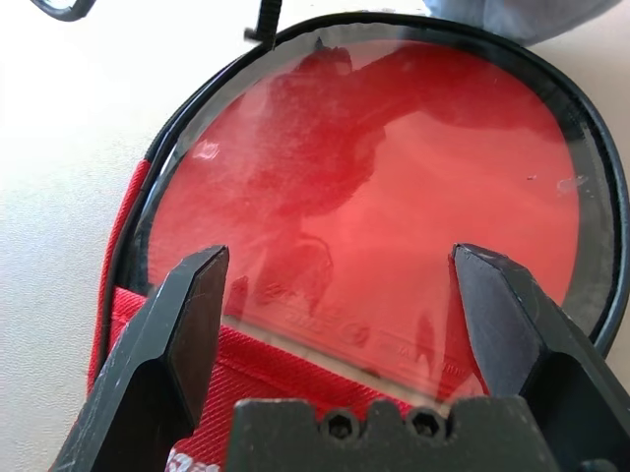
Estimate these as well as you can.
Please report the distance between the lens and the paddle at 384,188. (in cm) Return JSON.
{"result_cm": 15.5}
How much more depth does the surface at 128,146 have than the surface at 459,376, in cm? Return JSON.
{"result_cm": 6.6}
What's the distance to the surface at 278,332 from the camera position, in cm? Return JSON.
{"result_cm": 13.3}
